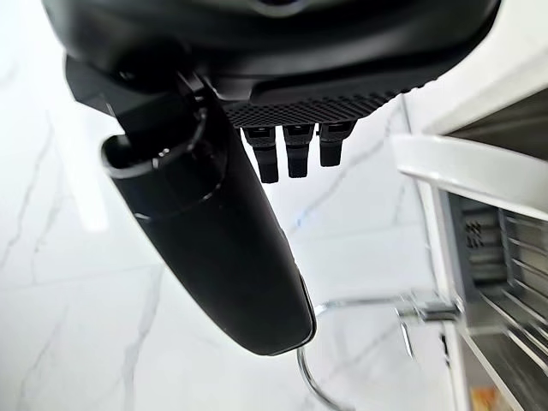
Would you say point (x=431, y=103) sits under 500 millimeters away from the camera? Write 1 for yes and 0 for no. 1
Quick sanity check: point (x=499, y=234) more than 300 millimeters out from the camera? Write 1 for yes and 0 for no. 1
Could you estimate how much farther point (x=344, y=245) is from the camera than point (x=314, y=92)? No need to be exact. Approx. 532 millimeters
Find the distance between point (x=146, y=229) and the camera. No need to be exact. Approx. 64 millimeters
